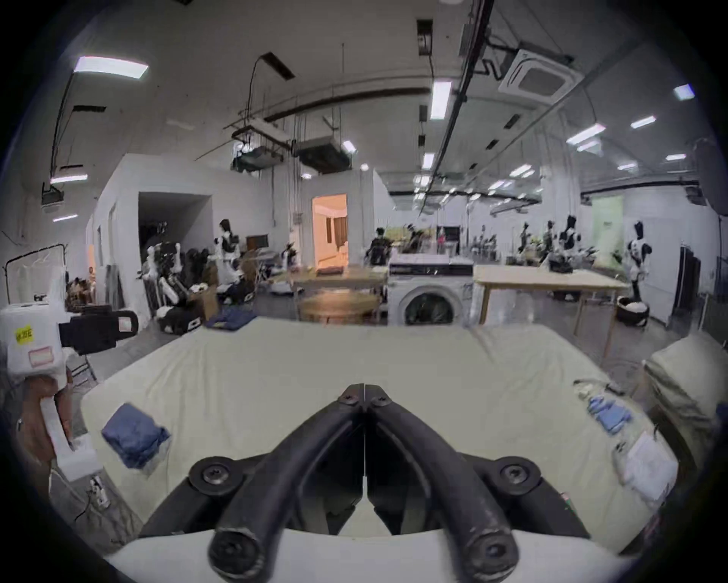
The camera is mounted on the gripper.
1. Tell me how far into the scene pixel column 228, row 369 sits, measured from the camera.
Around 67.1 cm.
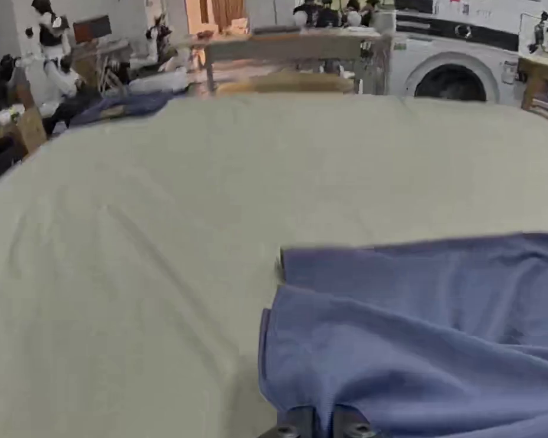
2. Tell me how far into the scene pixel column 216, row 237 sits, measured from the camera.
Around 38.3 cm.
